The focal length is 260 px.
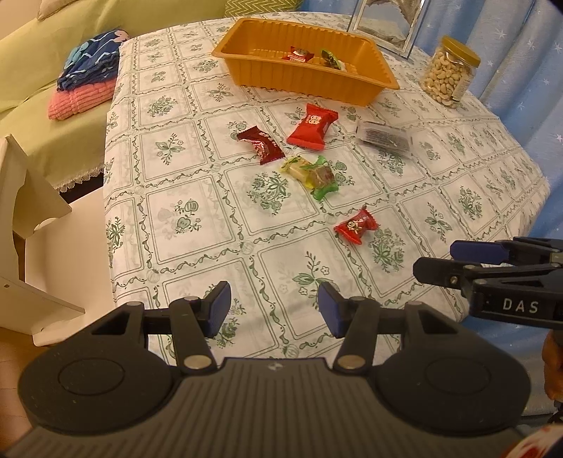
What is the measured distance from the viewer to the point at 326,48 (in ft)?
1.420

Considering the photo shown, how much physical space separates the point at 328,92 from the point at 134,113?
0.290m

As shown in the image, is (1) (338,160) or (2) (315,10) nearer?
(1) (338,160)

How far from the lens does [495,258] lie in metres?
0.161

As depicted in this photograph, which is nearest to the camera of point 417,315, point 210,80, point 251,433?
point 251,433

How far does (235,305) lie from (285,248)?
68mm

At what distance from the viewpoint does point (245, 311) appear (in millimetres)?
205

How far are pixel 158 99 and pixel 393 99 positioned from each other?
15.44 inches

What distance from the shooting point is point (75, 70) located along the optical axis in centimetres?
71.7

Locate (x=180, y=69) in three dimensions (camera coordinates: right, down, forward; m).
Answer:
(-0.167, -0.270, 0.387)

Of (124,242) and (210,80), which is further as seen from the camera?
(210,80)

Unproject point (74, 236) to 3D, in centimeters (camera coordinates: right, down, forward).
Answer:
(-53.6, 3.6, 55.2)

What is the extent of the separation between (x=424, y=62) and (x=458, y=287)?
0.728m

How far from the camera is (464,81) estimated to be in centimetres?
37.0

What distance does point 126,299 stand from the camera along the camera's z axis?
19.5 cm

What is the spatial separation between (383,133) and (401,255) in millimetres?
166

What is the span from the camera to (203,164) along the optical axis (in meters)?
0.280

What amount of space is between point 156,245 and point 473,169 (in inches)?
18.06

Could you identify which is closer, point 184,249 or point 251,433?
point 251,433

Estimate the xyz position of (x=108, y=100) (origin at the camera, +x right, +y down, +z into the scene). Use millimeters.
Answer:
(-700, -511, 851)

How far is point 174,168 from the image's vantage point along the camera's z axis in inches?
10.76

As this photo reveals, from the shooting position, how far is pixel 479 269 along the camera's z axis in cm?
12.0

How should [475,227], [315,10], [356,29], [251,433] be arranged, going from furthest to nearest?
[315,10], [356,29], [475,227], [251,433]
